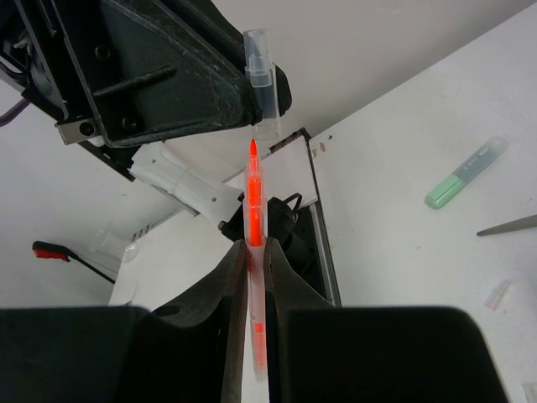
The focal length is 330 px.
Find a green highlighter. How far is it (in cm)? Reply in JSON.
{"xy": [472, 167], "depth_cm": 41.0}
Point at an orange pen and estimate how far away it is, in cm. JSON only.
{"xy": [254, 205], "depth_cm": 13.2}
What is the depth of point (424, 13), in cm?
55.4
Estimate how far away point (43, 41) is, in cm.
14.0
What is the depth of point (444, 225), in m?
0.404
